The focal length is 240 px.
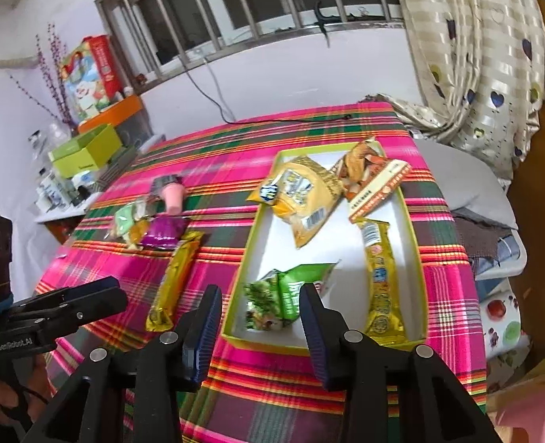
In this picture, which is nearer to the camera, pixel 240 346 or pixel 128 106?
pixel 240 346

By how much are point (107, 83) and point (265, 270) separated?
0.948 metres

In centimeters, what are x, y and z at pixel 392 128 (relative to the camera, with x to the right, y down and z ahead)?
(23.7, -18.1, 41.2)

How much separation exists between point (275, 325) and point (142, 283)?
199mm

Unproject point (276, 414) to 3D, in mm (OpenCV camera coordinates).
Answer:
(5, 144, 141)

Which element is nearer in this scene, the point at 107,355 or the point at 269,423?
the point at 107,355

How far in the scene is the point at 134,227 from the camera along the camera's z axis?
0.351 meters

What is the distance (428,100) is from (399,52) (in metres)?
0.170

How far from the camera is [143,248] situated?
1.085ft

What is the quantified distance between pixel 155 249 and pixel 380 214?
0.304 m

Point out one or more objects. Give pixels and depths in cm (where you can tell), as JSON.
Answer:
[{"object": "plaid-covered table", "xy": [339, 413]}, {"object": "orange-and-white packet", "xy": [372, 179], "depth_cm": 24.0}, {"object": "green snack packet", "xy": [292, 295], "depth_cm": 17.1}, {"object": "shallow yellow-green tray", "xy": [242, 275], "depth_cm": 21.4}, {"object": "long gold bar", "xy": [380, 279], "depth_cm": 17.6}, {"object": "yellow chip bag", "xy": [299, 195], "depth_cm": 26.0}]

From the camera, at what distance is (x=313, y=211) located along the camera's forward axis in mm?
242

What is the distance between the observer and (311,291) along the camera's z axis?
11.0 cm

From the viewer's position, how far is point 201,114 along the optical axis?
844mm

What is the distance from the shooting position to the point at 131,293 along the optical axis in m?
0.273

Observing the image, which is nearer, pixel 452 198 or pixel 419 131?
pixel 452 198

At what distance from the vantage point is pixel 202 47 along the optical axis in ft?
2.261

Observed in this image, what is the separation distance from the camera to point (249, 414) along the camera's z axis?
0.145m
